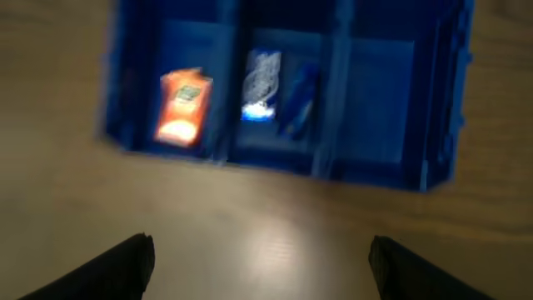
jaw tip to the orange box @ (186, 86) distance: 200 millimeters
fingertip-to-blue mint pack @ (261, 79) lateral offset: left by 7 millimeters
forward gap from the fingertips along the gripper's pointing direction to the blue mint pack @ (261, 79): 207 millimeters
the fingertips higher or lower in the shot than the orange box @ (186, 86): lower
